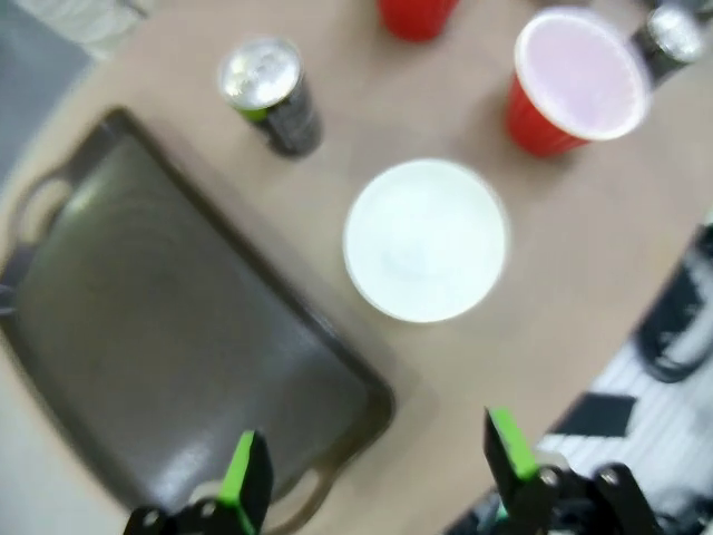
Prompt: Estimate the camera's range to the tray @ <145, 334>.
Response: around 297 millimetres

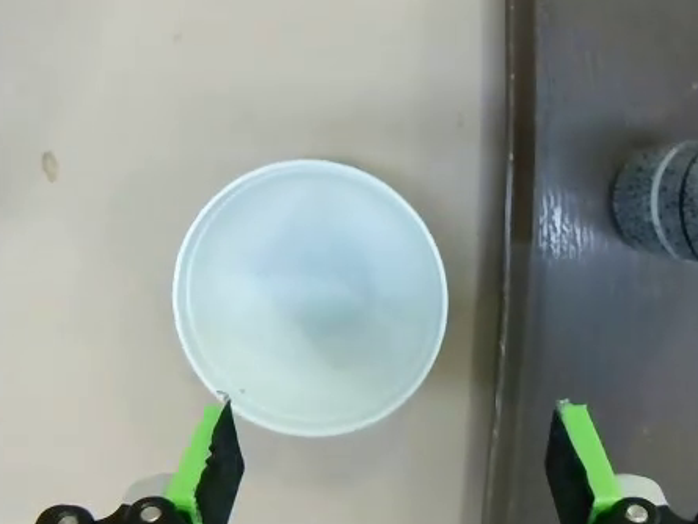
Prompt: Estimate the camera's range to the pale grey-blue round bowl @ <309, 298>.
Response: around 272 millimetres

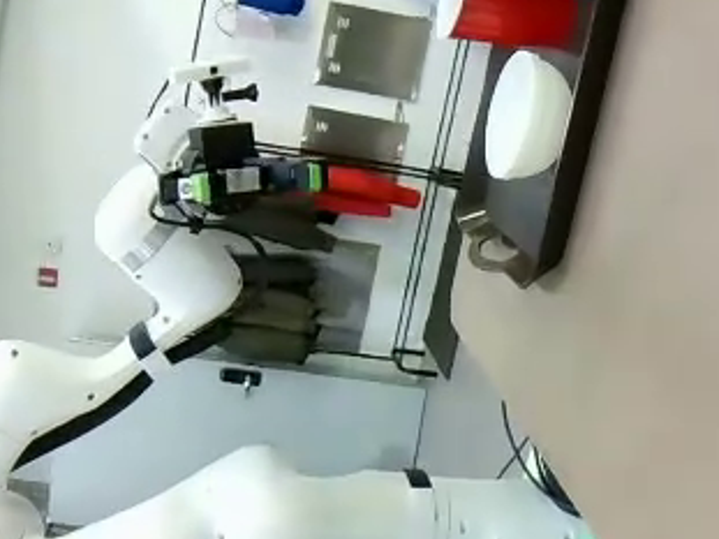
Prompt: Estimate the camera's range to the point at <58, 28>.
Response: around 3620 millimetres

